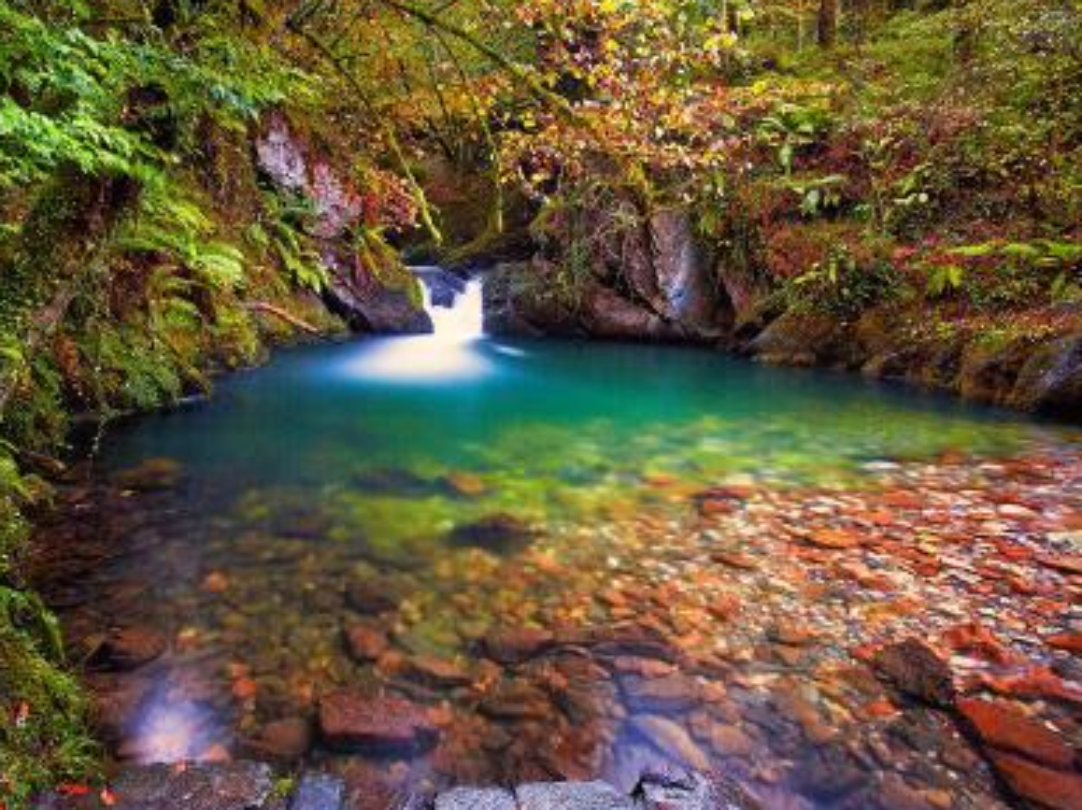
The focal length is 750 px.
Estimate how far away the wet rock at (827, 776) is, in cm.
295.9
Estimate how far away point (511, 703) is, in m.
3.42
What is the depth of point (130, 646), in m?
3.70
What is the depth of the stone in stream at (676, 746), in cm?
320.9
